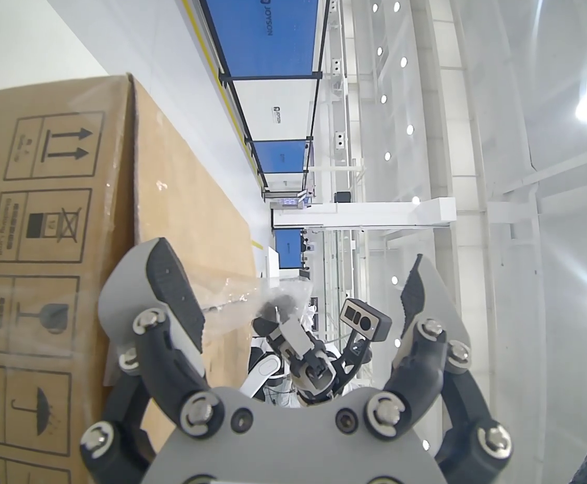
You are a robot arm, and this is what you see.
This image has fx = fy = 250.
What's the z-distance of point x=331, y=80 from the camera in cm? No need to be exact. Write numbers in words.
Six hundred thirty-six centimetres

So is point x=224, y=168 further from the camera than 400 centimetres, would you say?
No

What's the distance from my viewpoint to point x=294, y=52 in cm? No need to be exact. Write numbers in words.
Two hundred forty-eight centimetres

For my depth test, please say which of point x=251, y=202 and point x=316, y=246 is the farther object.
Point x=316, y=246

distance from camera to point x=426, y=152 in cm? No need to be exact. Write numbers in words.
Five hundred seventy-one centimetres

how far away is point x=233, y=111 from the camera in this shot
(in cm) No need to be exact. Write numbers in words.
Three hundred twenty-six centimetres

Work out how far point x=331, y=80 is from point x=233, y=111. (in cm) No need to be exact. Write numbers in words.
Four hundred thirty-three centimetres

